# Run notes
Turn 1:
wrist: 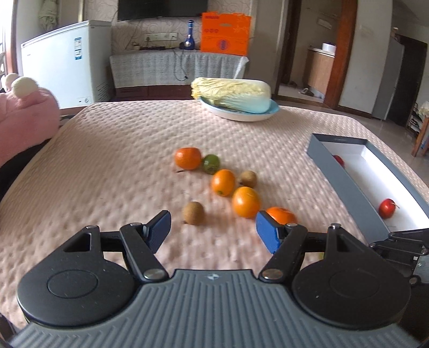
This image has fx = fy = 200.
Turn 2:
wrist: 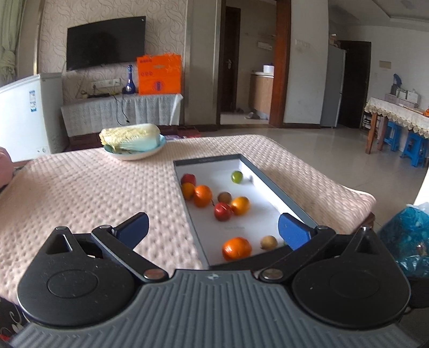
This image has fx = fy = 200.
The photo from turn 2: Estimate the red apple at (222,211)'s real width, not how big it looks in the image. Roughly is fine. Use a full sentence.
The breadth of the red apple at (222,211) is about 3 cm.
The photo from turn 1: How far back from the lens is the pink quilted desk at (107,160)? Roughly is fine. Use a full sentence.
The depth of the pink quilted desk at (107,160) is 29 cm.
